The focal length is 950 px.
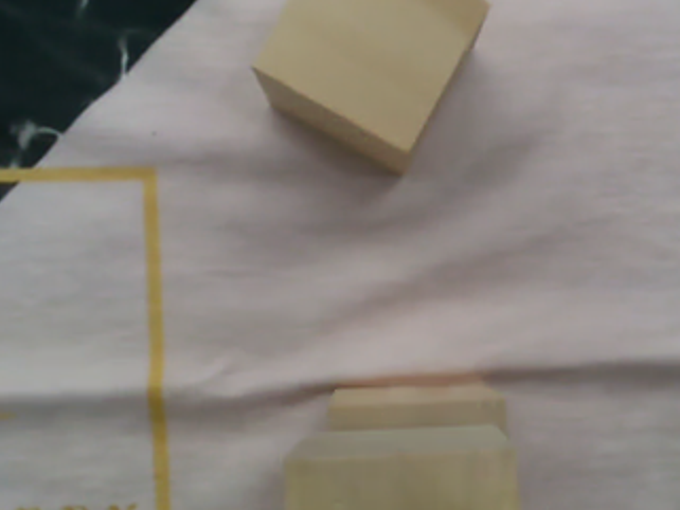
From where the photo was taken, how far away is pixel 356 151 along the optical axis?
0.376m

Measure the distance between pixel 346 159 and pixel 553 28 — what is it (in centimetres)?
9.7

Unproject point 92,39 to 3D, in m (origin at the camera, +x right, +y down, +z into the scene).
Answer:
(-0.095, -0.084, 0.384)

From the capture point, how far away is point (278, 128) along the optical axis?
379 mm

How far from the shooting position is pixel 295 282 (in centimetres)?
37.6

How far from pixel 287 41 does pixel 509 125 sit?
0.102 m

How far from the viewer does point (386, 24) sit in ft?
1.050

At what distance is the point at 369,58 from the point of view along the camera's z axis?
32.0 centimetres

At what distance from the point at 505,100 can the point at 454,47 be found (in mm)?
63

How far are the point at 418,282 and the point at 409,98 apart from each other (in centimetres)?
8.4

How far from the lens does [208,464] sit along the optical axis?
0.373 meters

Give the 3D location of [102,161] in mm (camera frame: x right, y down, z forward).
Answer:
(-91, -36, 382)

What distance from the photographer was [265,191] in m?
0.379

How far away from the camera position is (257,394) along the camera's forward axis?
1.226ft

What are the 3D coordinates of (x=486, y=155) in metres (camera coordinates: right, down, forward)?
(0.058, -0.039, 0.375)

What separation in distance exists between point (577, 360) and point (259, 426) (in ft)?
0.415

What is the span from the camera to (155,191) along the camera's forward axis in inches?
14.97
